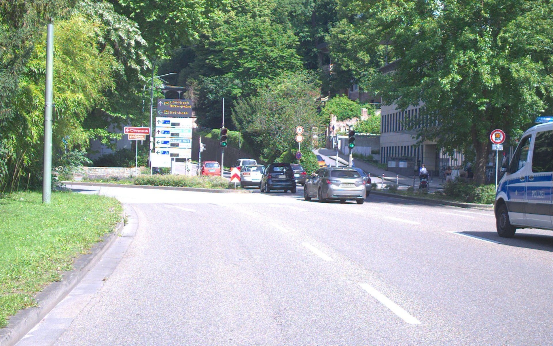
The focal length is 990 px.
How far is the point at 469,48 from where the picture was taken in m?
39.1

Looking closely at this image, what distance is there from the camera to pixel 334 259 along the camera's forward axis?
15.2 m

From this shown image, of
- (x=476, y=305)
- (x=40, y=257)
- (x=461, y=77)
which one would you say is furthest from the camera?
(x=461, y=77)

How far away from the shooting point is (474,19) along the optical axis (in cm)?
3877

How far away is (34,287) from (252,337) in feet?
10.2

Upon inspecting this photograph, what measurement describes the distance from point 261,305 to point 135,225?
12408mm

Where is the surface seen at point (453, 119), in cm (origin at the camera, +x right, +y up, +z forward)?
(840, 234, 4633)

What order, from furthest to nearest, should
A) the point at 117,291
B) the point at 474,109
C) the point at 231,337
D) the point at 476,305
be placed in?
the point at 474,109, the point at 117,291, the point at 476,305, the point at 231,337

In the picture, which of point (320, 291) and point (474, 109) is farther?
point (474, 109)

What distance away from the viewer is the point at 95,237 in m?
15.9

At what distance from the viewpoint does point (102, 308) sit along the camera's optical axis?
9961 mm

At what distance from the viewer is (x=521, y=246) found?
1793 cm

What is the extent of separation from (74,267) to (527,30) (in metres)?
30.0

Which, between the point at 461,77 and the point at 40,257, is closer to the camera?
the point at 40,257

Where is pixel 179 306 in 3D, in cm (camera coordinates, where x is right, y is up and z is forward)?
(-99, -142, 1027)

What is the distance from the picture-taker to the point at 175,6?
72288 millimetres

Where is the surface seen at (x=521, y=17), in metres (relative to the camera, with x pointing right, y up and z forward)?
(9.71, 5.93, 38.90)

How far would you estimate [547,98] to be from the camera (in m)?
38.0

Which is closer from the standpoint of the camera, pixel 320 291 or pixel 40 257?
pixel 320 291

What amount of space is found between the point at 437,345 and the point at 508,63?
1210 inches

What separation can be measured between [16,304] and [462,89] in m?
33.3

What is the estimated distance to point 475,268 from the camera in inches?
554

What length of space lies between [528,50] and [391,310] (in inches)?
1236
